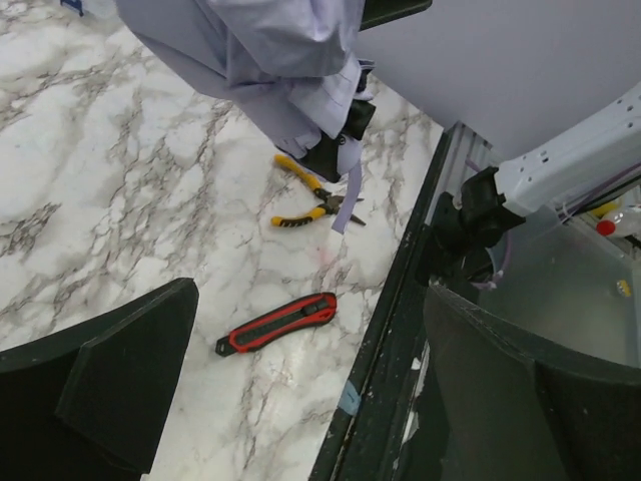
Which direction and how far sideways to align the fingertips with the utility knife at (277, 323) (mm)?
left 45
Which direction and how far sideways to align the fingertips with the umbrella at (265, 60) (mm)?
left 13
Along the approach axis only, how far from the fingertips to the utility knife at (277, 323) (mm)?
138
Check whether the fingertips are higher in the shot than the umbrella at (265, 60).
no
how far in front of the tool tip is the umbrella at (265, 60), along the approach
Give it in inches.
2.1
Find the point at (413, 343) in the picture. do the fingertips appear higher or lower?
higher
